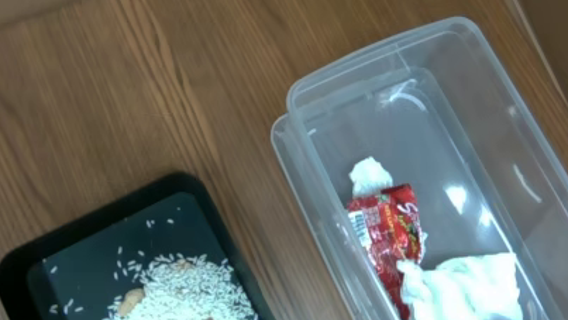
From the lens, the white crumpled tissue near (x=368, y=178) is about eighteen inches away.
